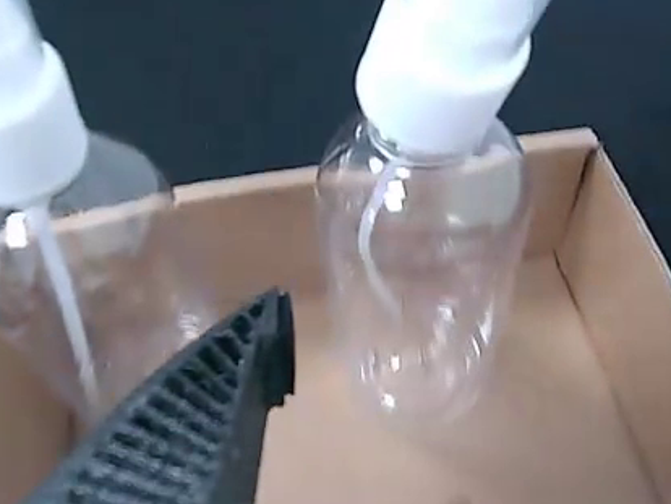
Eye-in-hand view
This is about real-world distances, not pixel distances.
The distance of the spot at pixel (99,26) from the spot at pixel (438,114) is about 23 cm.
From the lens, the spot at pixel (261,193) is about 19 cm away.
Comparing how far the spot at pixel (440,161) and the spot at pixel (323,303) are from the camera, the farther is the spot at pixel (323,303).
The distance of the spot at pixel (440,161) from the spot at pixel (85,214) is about 6 cm.
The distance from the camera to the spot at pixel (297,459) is 20 cm.
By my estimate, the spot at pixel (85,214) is 13 cm from the camera.
